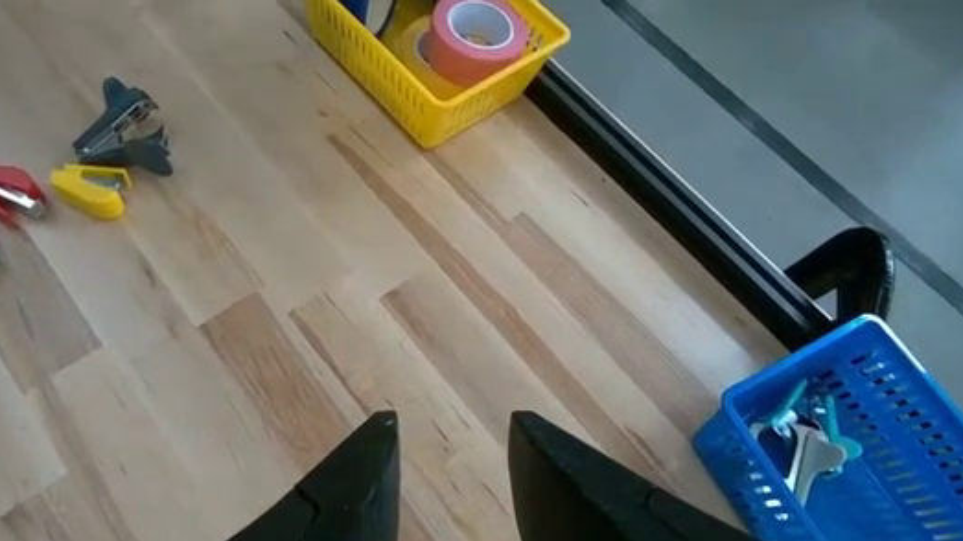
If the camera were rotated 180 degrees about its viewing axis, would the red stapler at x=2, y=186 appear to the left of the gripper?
No
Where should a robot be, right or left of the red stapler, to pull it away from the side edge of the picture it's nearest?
Right
